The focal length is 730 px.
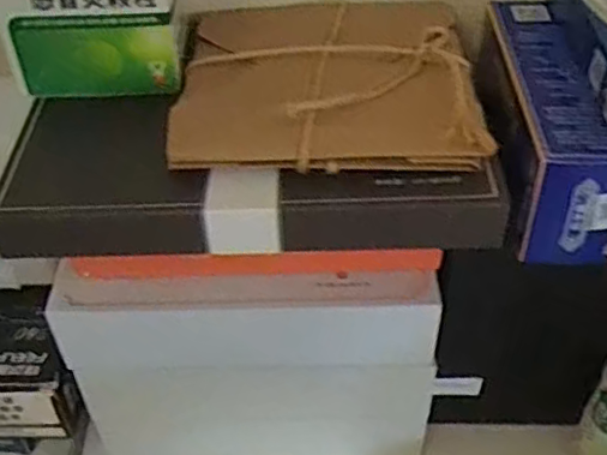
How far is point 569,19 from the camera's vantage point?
406 mm

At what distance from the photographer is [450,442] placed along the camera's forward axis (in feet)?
1.59

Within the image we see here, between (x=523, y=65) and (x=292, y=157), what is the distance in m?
0.13

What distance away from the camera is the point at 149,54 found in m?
0.36

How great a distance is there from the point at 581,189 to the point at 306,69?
0.14 m

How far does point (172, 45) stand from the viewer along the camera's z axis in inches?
14.15

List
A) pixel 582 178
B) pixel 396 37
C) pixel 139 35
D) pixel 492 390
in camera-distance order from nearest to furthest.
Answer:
pixel 582 178
pixel 139 35
pixel 396 37
pixel 492 390

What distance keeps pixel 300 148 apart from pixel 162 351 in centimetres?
16.5

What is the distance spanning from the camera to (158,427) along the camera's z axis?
0.45 metres

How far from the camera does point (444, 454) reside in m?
0.49

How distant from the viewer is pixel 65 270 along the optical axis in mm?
373

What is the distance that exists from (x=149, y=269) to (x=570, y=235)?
209 millimetres

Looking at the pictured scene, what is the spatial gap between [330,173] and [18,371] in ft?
0.75

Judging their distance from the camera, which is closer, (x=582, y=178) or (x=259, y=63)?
(x=582, y=178)

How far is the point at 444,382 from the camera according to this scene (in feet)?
1.47

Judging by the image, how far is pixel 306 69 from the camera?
1.205 ft

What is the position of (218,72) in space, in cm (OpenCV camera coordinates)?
(-4.2, -7.8, 36.8)

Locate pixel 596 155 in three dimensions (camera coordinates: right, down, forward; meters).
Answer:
(0.125, -0.031, 0.319)

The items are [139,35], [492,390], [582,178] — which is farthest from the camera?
[492,390]

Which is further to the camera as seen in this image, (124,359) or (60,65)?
(124,359)

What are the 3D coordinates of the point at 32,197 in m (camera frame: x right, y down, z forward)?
(-0.137, -0.015, 0.367)

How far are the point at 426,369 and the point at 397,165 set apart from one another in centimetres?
13.1
